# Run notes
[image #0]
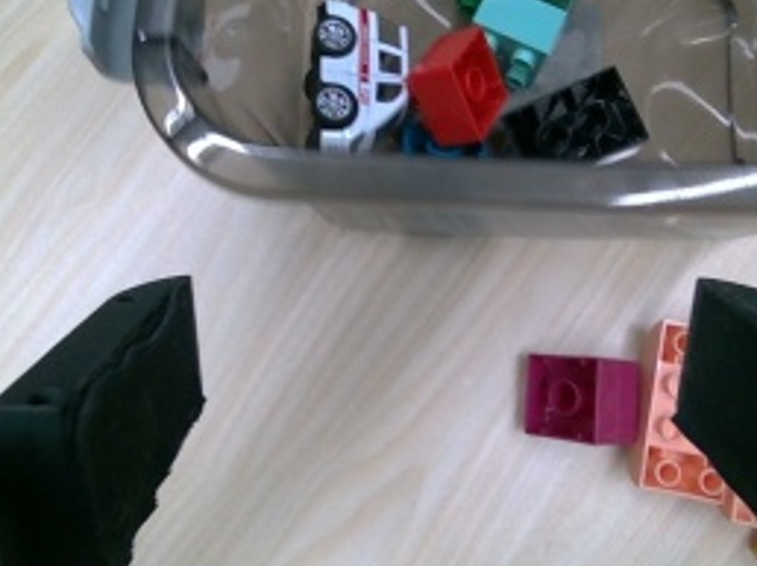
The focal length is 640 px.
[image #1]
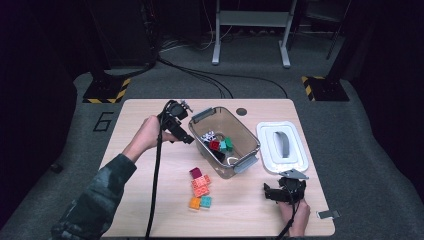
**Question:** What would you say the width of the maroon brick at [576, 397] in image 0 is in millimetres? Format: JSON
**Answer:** {"answer_mm": 42}

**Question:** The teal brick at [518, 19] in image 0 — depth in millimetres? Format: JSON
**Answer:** {"answer_mm": 241}

